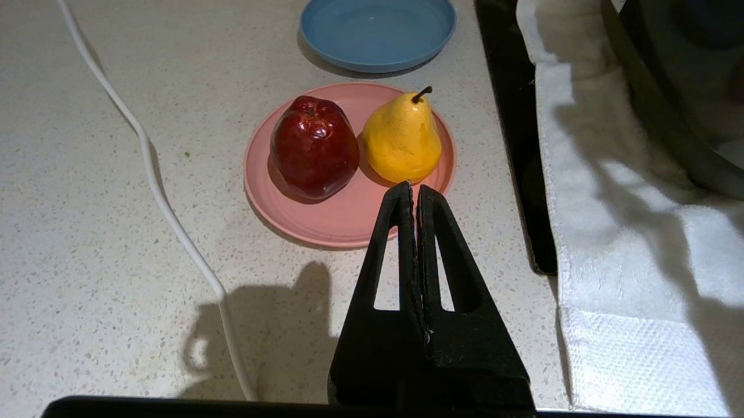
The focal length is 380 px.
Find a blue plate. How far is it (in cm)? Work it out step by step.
Pixel: (378, 29)
Endpoints: (302, 37), (450, 37)
Size in the image = 450 − 302 = 148 px
Real size ≈ 18.6 cm
Depth = focal length × real size ÷ size in the image = 380 × 18.6 ÷ 148 = 47.8 cm
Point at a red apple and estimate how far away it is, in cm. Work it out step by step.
Pixel: (314, 147)
Endpoints: (289, 107), (336, 192)
Size in the image = √((336 − 289)² + (192 − 107)²) = 97 px
Real size ≈ 8.2 cm
Depth = focal length × real size ÷ size in the image = 380 × 8.2 ÷ 97 = 32.1 cm
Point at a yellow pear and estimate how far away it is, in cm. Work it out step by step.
Pixel: (401, 139)
Endpoints: (364, 146), (438, 132)
Size in the image = √((438 − 364)² + (146 − 132)²) = 75 px
Real size ≈ 6.7 cm
Depth = focal length × real size ÷ size in the image = 380 × 6.7 ÷ 75 = 33.9 cm
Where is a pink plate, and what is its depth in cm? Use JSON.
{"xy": [343, 223], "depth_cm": 34.4}
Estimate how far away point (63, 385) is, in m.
0.280
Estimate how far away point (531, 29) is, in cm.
48.5
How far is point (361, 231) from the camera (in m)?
0.340
